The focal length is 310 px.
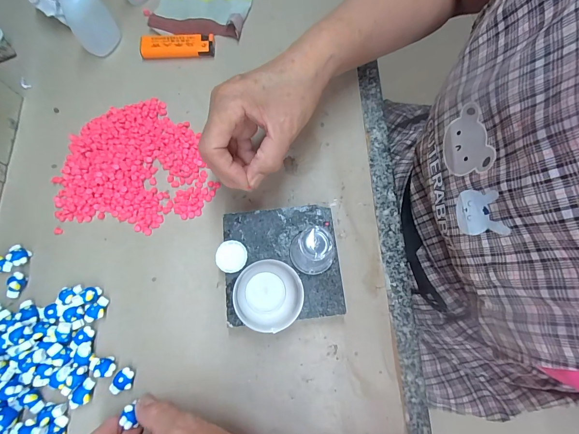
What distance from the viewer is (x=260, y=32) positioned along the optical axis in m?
0.366

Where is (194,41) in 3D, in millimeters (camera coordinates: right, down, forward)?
(-105, -194, 342)

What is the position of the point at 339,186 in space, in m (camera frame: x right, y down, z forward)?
(0.050, -0.031, 0.307)

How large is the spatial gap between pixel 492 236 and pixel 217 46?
1.087 ft

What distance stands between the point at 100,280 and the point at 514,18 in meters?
0.374

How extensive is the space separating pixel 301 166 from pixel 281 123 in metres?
0.080

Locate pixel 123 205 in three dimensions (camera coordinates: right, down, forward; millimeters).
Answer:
(-158, -11, 295)

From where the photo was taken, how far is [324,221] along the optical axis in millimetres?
278

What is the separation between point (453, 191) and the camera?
23.3 centimetres

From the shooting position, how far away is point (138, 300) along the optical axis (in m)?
0.273

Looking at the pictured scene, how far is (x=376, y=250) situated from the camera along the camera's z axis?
11.37 inches

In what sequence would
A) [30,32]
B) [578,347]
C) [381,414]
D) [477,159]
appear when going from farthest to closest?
[30,32] > [381,414] > [477,159] > [578,347]

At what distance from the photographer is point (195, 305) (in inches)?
10.76

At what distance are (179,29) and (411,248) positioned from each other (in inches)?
14.24

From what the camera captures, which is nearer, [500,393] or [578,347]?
[578,347]

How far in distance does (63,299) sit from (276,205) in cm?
20.2

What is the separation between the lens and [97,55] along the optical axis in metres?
0.349

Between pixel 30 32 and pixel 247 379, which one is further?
pixel 30 32

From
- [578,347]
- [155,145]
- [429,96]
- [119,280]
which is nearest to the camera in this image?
[578,347]

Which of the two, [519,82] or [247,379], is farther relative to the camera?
[247,379]

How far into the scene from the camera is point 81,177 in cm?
30.2

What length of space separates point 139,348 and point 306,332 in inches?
5.63

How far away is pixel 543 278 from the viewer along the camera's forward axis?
7.17 inches
